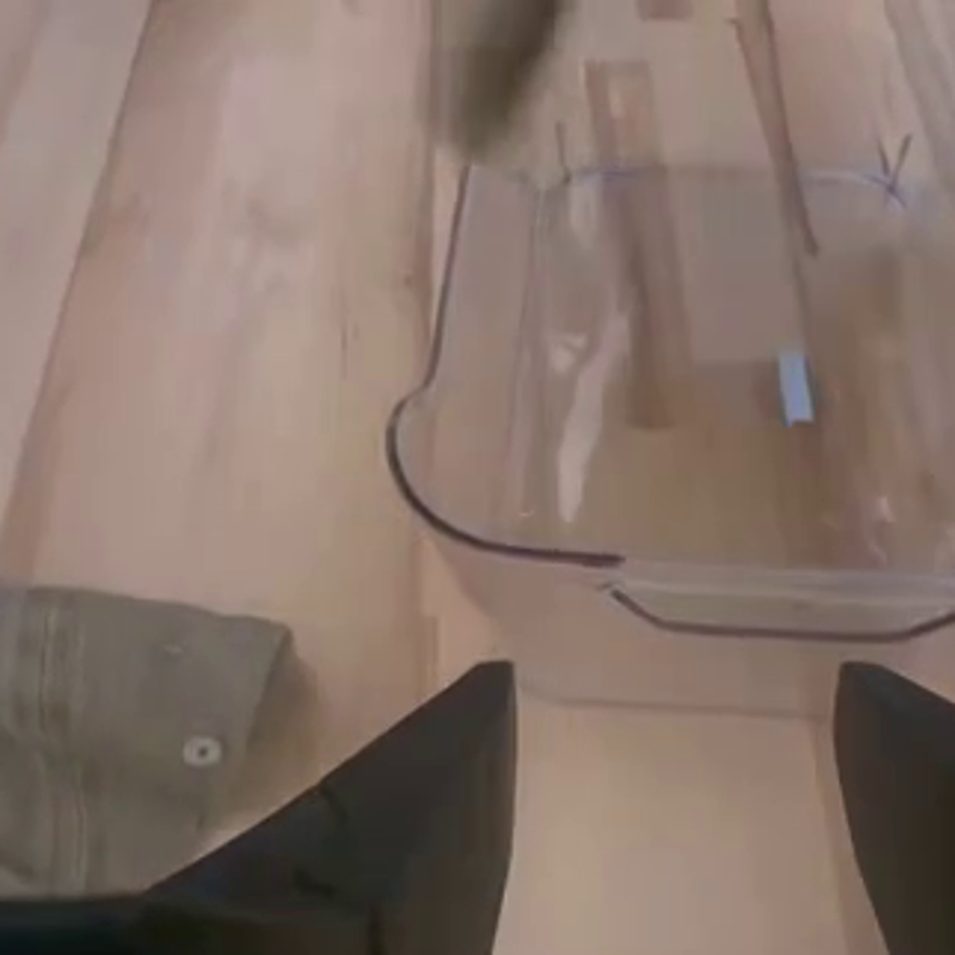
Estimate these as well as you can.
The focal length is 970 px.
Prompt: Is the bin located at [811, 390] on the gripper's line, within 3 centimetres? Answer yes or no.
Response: no

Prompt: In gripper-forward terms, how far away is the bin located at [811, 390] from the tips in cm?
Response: 24

